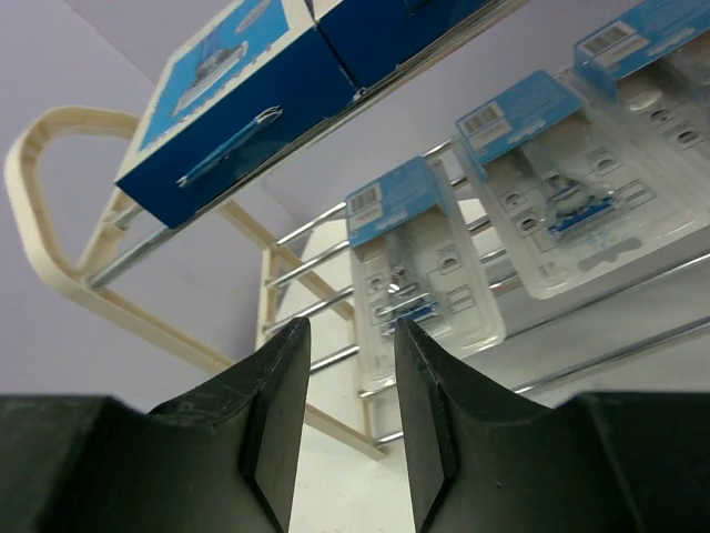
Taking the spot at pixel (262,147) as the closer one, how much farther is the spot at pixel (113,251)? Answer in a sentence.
How much farther the spot at pixel (113,251) is than the spot at pixel (262,147) from the camera: 9.2 centimeters.
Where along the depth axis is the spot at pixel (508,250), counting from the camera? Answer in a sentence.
Seen from the camera, the spot at pixel (508,250) lies at a depth of 29.4 centimeters.
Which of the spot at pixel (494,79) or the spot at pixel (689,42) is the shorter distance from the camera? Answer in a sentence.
Between the spot at pixel (494,79) and the spot at pixel (689,42), the lens is nearest to the spot at pixel (689,42).
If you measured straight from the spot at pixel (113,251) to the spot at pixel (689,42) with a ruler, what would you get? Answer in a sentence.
The spot at pixel (689,42) lies at a distance from the spot at pixel (113,251) of about 40.7 centimeters.
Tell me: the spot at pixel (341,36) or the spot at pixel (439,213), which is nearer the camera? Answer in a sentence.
Of the spot at pixel (341,36) and the spot at pixel (439,213), the camera is closer to the spot at pixel (341,36).
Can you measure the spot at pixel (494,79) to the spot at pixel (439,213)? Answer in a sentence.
In the real scene, the spot at pixel (494,79) and the spot at pixel (439,213) are separated by 22.0 centimeters, point to point.
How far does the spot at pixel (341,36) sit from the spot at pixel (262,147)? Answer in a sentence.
The estimated distance from the spot at pixel (341,36) to the spot at pixel (262,147) is 5.7 centimeters.
